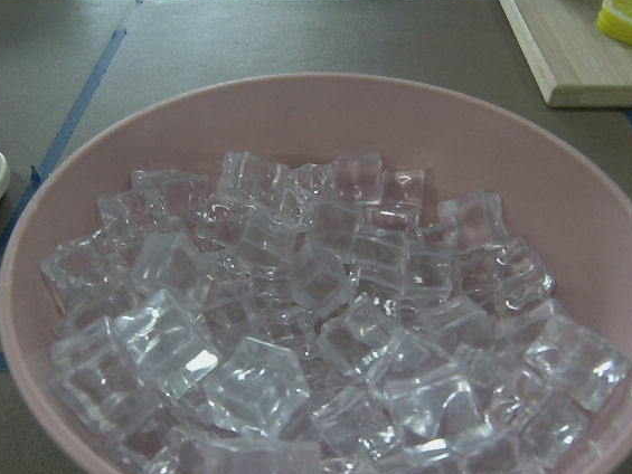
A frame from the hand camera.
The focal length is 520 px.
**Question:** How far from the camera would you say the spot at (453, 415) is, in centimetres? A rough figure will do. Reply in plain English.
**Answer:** The spot at (453, 415) is at a depth of 16 centimetres.

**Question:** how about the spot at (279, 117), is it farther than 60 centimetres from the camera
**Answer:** nope

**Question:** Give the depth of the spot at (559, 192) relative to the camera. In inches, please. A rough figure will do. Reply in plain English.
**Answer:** The spot at (559, 192) has a depth from the camera of 8 inches.

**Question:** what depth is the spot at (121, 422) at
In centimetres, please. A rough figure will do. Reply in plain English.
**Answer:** The range from the camera to the spot at (121, 422) is 15 centimetres.

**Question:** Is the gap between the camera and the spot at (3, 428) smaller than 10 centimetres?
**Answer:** nope

